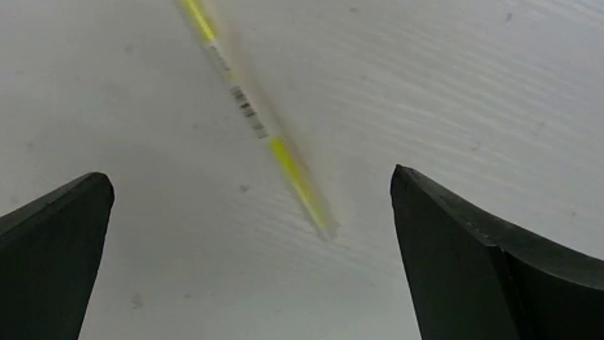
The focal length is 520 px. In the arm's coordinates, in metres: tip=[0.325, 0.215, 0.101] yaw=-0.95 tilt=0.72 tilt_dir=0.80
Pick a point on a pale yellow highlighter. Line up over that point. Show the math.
Pale yellow highlighter: pixel (263, 124)
Where the gripper would land: (283, 131)
Error right in the picture: about -0.008 m
Error up in the picture: about 0.004 m
Picture right, in the arm's axes = (cos(yaw), sin(yaw)) = (cos(-0.95), sin(-0.95)) = (0.582, -0.813)
Picture up, in the arm's axes = (-sin(yaw), cos(yaw)) = (0.813, 0.582)
Move = error right * picture right + error up * picture up = -0.008 * (0.582, -0.813) + 0.004 * (0.813, 0.582) = (-0.001, 0.009) m
New position = tip + move = (0.325, 0.215) + (-0.001, 0.009) = (0.324, 0.224) m
Length of the move = sqrt((-0.001)^2 + 0.009^2) = 0.009 m
Lined up before the move (within 0.02 m)? 0.009 < 0.02, so yes
